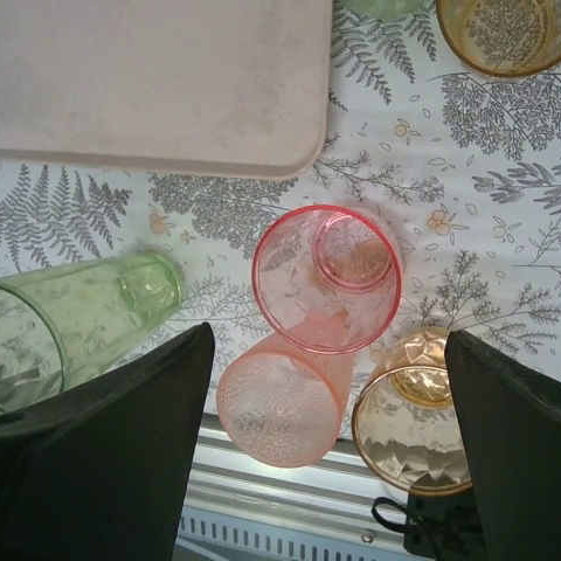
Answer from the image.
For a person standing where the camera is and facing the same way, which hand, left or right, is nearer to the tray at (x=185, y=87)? Left.
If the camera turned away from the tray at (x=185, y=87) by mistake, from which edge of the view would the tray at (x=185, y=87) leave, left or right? Left.
